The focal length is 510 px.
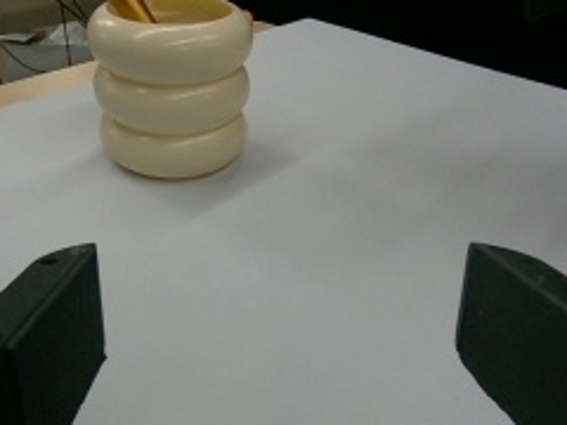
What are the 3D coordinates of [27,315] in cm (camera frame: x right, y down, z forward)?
(-3.8, 1.5, 7.2)

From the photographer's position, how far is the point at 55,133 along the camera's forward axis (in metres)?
0.38

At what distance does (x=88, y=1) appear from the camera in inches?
59.85

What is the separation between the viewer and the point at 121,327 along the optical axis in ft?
0.76

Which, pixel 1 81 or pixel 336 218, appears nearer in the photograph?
pixel 336 218

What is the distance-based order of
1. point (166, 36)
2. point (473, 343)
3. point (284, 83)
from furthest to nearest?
point (284, 83) → point (166, 36) → point (473, 343)

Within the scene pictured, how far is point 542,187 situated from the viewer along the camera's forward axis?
378 mm

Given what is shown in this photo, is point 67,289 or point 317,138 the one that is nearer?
point 67,289

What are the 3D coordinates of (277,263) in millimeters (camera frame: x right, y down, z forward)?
(-4, 28, 281)

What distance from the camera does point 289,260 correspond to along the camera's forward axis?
28.4 centimetres

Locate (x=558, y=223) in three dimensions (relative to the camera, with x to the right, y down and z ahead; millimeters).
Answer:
(175, 7, 343)

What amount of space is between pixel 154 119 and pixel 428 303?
7.39 inches

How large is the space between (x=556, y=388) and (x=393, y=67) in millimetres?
519

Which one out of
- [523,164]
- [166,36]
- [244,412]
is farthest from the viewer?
[523,164]

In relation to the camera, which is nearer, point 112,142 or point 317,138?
point 112,142

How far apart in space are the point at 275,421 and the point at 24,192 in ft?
0.71

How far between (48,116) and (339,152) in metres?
0.23

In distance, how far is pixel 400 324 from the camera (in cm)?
25.4

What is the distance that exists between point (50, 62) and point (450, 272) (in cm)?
191.7

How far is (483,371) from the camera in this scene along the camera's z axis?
0.10m

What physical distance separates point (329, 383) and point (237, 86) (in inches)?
7.55

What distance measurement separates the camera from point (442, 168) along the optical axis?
38.7cm

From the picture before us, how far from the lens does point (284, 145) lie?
395mm
